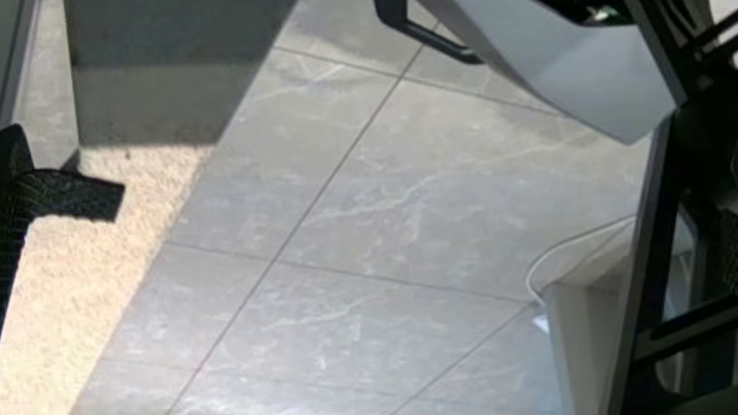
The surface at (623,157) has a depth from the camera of 5.0 ft.
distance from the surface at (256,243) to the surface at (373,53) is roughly 1.9 ft
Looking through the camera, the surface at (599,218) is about 5.5 ft away.
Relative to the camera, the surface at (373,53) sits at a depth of 4.3 ft.
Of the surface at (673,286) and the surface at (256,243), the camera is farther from the surface at (256,243).
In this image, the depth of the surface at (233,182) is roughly 5.1 ft.
